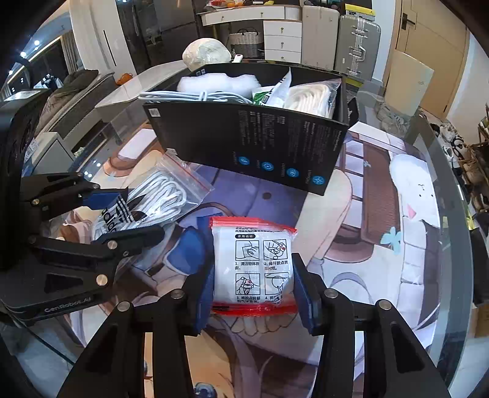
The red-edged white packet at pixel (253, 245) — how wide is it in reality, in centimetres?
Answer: Approximately 4.5 cm.
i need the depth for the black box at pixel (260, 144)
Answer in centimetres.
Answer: 13.3 cm, roughly.
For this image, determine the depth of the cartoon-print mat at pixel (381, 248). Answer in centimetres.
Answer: Roughly 12.6 cm from the viewpoint.
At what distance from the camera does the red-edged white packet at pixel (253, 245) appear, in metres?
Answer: I'd estimate 0.110 m.
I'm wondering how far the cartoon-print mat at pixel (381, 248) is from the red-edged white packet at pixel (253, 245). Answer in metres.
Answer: The distance is about 0.107 m.
